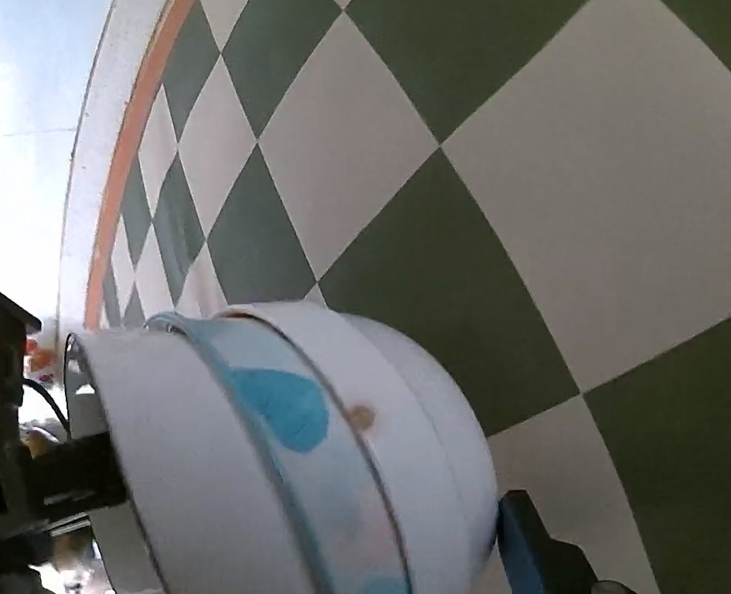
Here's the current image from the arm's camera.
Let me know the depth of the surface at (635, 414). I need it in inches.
3.8 inches
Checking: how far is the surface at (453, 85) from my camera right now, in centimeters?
12.9 centimeters
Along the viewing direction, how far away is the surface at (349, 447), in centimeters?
7.9 centimeters
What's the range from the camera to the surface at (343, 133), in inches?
6.5 inches
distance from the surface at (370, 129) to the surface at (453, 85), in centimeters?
3.6 centimeters
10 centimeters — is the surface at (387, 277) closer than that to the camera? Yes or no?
no
